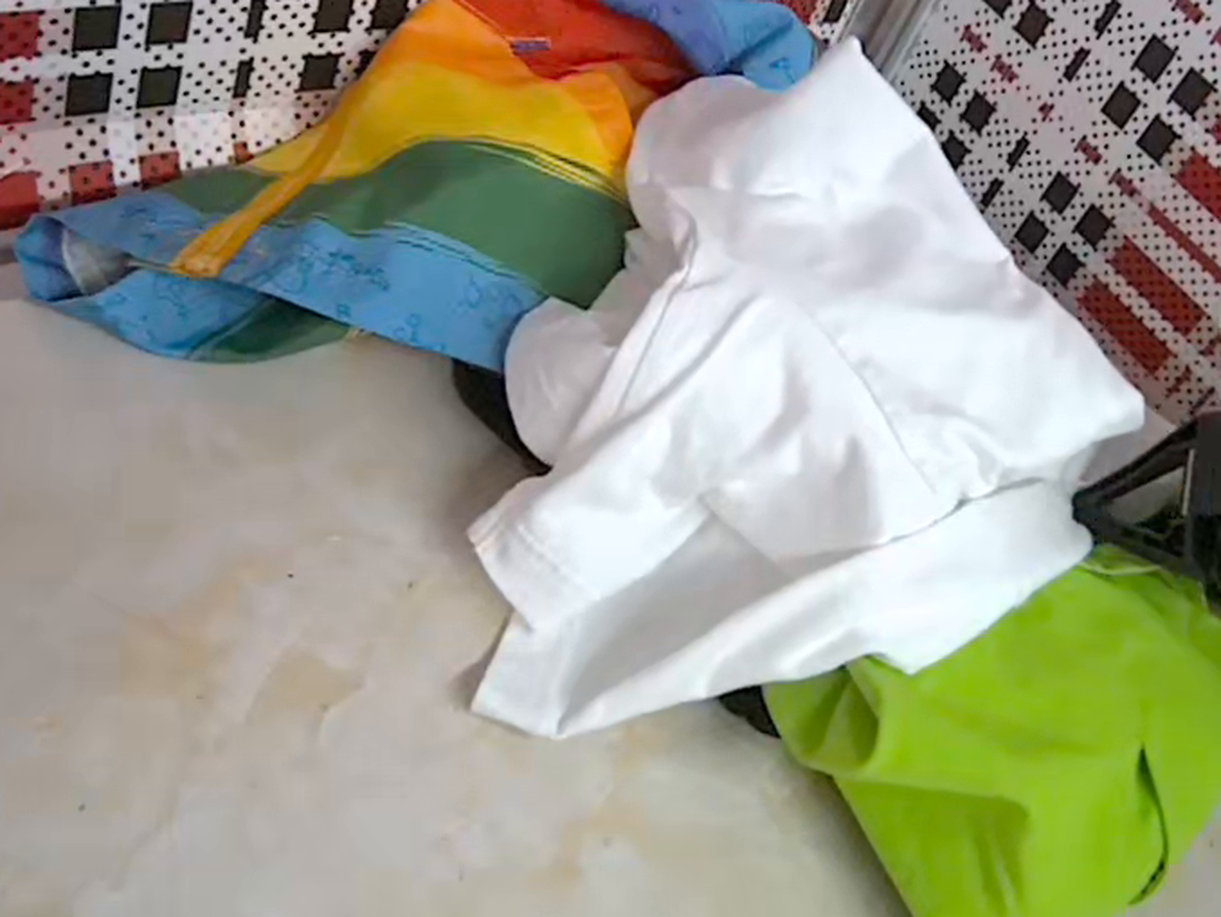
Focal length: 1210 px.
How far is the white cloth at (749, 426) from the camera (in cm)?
48.1
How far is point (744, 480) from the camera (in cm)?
45.1
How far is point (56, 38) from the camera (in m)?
0.50
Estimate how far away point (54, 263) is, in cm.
48.3
